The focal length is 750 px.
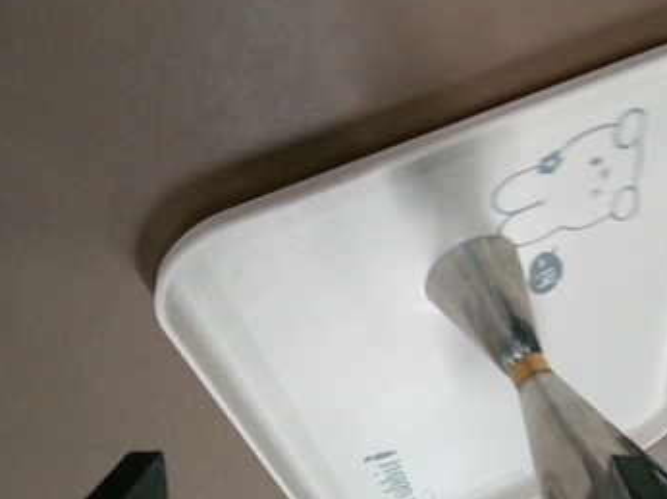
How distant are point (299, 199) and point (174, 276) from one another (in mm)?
47

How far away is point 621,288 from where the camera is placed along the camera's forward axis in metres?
0.336

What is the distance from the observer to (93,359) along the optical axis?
0.274 metres

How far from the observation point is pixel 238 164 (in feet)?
0.758

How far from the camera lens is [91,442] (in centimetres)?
30.7

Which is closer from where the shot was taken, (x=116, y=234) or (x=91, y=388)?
(x=116, y=234)

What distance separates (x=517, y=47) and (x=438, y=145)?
0.130 feet

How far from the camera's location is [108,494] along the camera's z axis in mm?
140

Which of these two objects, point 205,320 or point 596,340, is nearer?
point 205,320

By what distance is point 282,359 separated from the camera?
299mm

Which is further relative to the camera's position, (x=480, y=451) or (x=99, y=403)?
(x=480, y=451)

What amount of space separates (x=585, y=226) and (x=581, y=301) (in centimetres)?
5.1

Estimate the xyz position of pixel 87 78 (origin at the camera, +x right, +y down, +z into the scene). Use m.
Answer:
(-0.062, -0.044, 0.199)

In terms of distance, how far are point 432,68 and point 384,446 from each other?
0.211 metres

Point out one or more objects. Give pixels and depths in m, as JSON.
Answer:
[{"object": "tray", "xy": [313, 307], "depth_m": 0.283}, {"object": "jigger", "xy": [511, 347], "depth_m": 0.249}]

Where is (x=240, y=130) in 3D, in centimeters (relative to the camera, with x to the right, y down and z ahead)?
(-2.7, -3.5, 22.3)

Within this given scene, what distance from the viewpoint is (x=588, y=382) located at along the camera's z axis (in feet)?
1.289

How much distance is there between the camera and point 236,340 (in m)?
0.282
